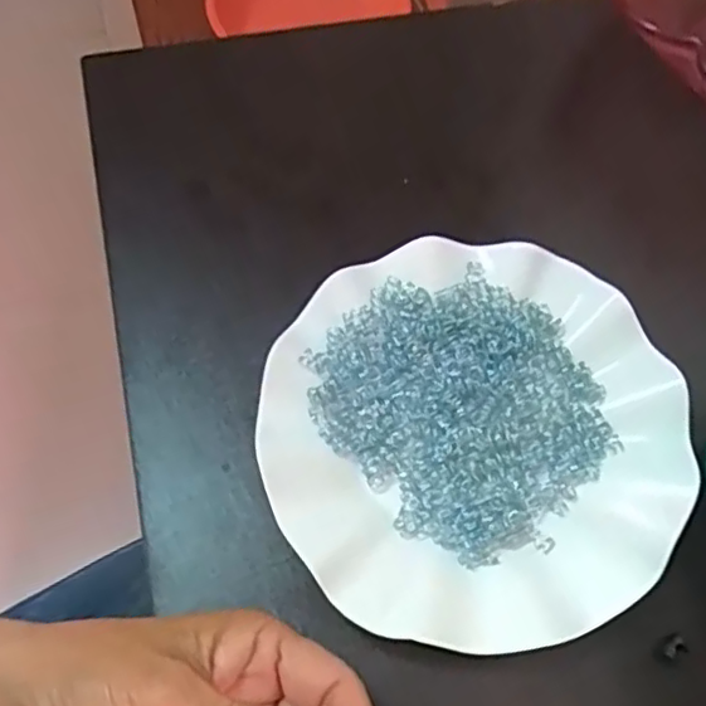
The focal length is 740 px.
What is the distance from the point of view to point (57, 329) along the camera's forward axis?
1216mm

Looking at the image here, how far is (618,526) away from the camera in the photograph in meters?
0.309

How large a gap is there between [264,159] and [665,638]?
11.83 inches

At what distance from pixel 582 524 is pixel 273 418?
0.141 meters

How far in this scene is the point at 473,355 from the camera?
1.110 feet

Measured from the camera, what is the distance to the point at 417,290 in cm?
35.0

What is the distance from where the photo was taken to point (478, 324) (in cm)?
34.5

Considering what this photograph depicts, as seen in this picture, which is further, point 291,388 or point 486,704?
point 291,388

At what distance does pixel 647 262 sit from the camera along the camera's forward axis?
0.451 meters

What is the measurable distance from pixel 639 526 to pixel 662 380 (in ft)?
0.227

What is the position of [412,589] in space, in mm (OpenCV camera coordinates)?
(24, 95, 291)

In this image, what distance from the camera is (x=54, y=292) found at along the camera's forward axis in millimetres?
1227

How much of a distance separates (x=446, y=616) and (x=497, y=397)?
10.1 cm

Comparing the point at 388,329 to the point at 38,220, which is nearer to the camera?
the point at 388,329

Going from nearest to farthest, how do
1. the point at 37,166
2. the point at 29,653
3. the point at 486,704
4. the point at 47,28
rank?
the point at 29,653 < the point at 486,704 < the point at 47,28 < the point at 37,166

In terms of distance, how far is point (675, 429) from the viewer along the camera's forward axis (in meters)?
0.320

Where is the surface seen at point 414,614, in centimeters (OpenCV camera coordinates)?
(2.4, 10.2, 28.3)

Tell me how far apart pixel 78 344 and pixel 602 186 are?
0.979m

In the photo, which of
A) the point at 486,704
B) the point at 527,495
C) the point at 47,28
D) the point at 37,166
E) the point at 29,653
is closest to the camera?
the point at 29,653

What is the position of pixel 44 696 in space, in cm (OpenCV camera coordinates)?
(-10.1, 11.3, 24.1)

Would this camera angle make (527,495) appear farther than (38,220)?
No

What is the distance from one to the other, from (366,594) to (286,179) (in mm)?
223

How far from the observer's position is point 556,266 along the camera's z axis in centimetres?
35.7
